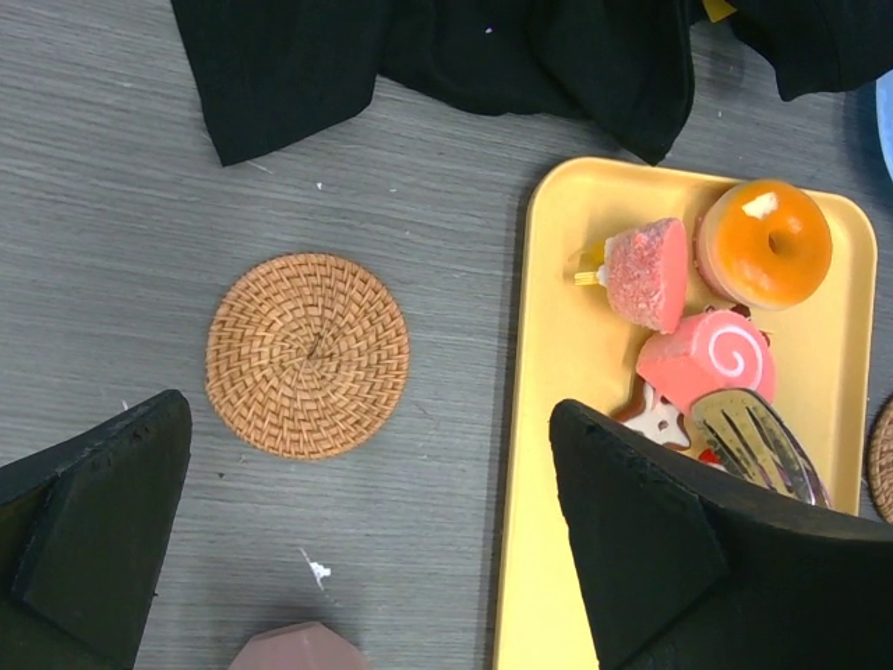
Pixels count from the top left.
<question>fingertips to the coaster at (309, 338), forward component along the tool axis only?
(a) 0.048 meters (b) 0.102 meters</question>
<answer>b</answer>
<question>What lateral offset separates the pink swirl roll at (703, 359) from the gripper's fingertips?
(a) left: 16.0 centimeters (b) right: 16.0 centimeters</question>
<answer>b</answer>
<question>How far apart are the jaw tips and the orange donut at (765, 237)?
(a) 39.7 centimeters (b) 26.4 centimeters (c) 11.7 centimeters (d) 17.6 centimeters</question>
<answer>b</answer>
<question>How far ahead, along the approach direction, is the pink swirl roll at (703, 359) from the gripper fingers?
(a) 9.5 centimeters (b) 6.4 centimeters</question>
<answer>a</answer>
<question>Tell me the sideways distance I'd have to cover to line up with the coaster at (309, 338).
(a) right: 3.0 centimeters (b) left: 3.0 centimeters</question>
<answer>b</answer>
